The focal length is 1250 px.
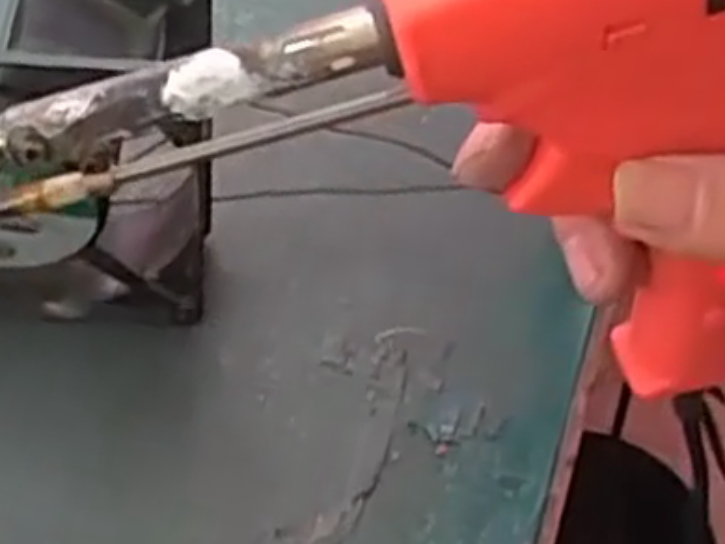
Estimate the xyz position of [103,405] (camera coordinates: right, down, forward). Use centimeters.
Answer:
(-7.9, 4.1, 38.2)

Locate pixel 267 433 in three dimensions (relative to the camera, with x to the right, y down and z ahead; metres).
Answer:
(-0.029, 0.049, 0.384)

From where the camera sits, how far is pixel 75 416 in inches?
14.92

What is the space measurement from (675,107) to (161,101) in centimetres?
10.6

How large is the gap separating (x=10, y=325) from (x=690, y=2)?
0.809 feet

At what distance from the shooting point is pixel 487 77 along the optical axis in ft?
0.812

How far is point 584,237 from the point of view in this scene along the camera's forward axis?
29.9cm

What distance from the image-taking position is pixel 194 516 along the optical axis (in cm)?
36.3

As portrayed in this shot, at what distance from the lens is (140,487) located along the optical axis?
1.201 ft

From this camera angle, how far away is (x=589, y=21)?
0.241m

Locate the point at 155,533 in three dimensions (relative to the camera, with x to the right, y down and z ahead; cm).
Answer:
(-5.9, 7.4, 35.7)

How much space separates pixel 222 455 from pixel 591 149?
163 millimetres

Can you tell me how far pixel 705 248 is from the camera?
0.270m

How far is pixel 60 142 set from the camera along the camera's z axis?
25.1 cm

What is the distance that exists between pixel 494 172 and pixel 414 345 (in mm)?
132

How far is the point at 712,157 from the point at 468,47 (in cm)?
6.6

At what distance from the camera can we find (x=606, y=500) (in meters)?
0.756
